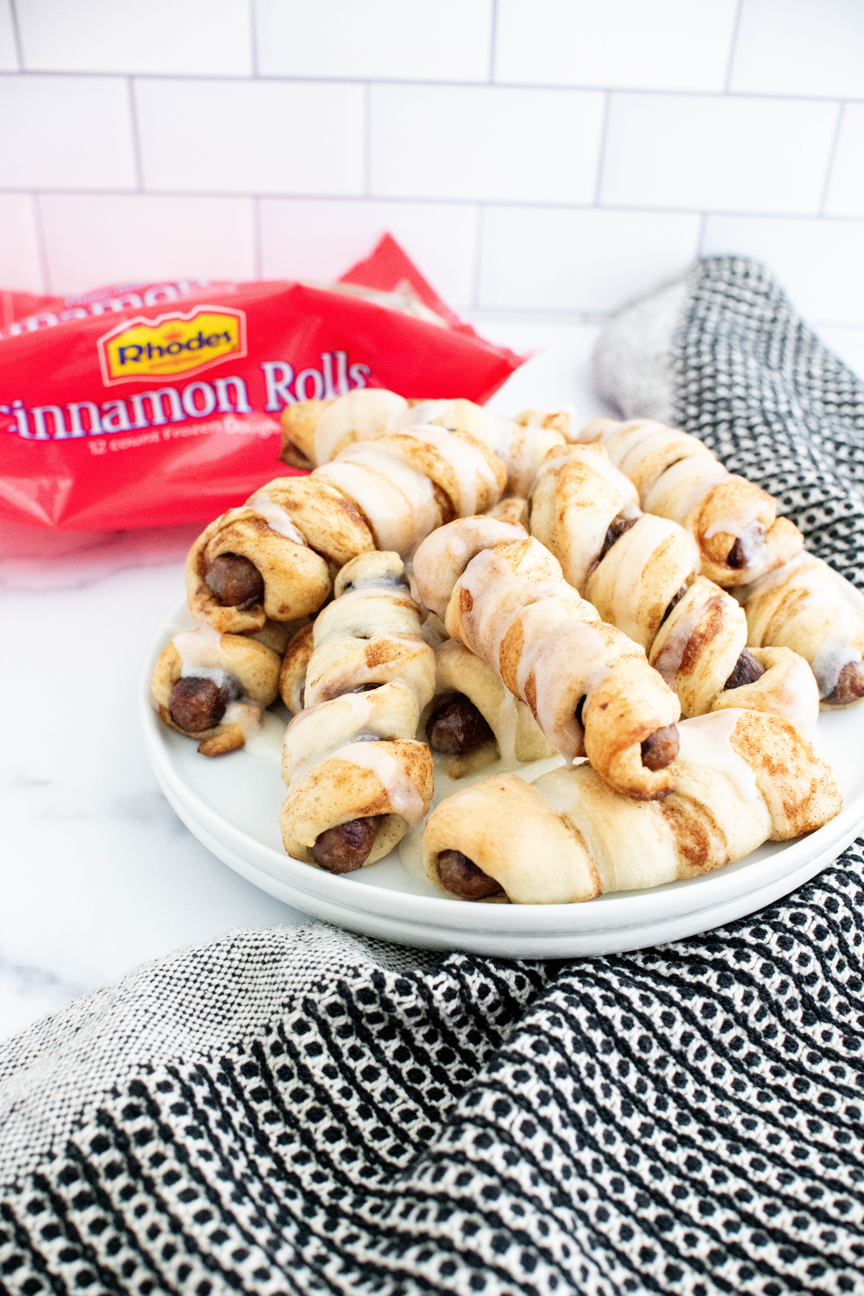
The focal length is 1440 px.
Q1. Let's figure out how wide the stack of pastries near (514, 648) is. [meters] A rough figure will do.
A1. 0.22 meters

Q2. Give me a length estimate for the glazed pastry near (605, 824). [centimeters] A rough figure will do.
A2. 12 centimeters

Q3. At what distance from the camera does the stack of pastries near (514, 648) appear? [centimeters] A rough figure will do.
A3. 43 centimeters

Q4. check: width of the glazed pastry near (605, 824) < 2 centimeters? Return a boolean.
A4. false

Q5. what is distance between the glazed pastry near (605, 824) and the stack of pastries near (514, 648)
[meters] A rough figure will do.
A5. 0.06 meters

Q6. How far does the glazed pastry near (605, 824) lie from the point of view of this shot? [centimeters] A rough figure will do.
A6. 41 centimeters

